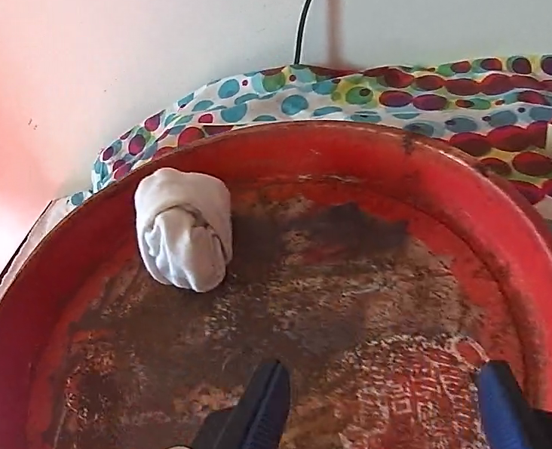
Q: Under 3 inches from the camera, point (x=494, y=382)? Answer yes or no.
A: No.
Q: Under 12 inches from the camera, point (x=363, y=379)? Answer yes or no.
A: Yes.
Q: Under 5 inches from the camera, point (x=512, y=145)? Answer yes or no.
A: No.
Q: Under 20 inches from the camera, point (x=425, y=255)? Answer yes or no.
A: Yes.
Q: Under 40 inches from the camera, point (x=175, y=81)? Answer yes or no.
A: Yes.
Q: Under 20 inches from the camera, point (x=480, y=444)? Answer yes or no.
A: Yes.
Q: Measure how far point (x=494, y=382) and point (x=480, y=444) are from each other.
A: 3.7 inches.
